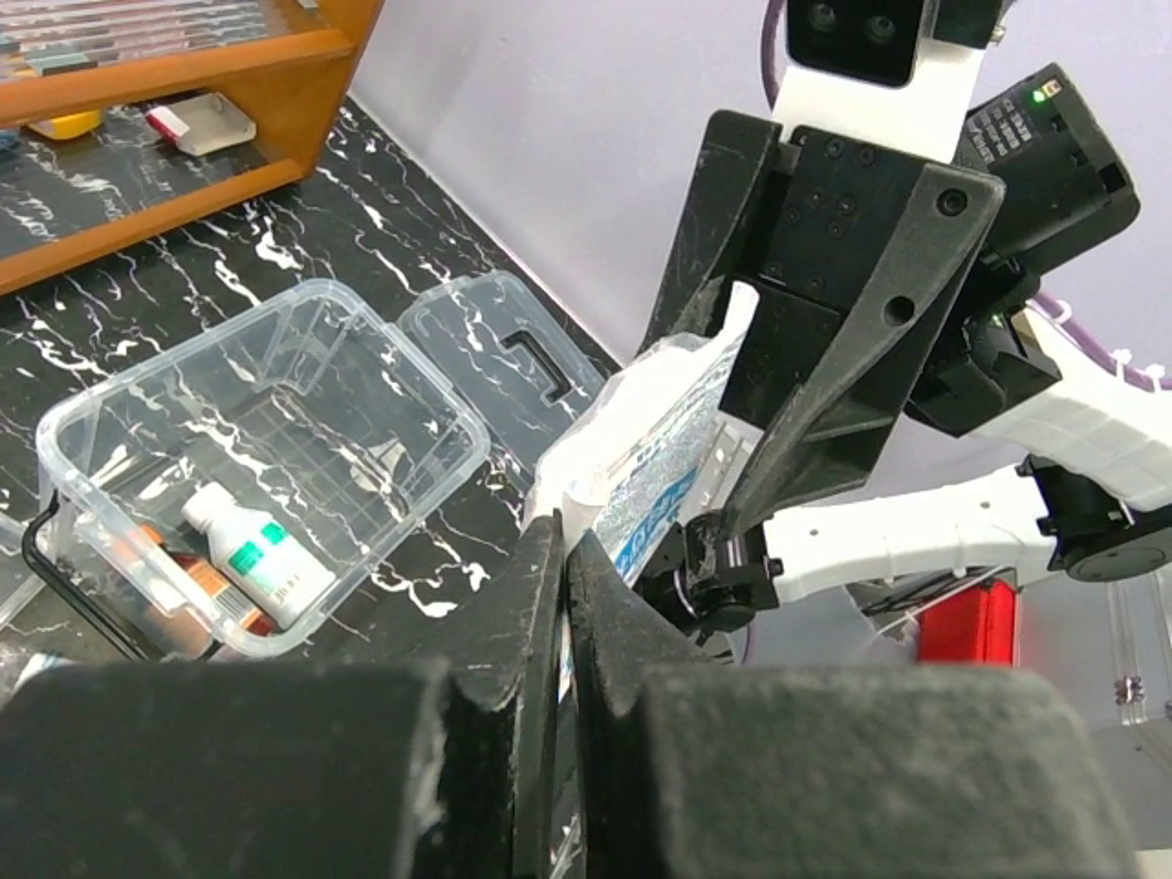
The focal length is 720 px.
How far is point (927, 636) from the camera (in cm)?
86.9
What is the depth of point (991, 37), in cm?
19.7
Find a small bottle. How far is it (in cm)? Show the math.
Pixel: (259, 553)
Edges: (228, 575), (277, 523)
Size in the image = √((277 - 228)² + (575 - 523)²) = 71 px
True size ≈ 4.2 cm
Depth = focal length × true size / size in the image = 720 × 4.2 / 71 = 42.6 cm
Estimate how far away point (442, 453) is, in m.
0.528
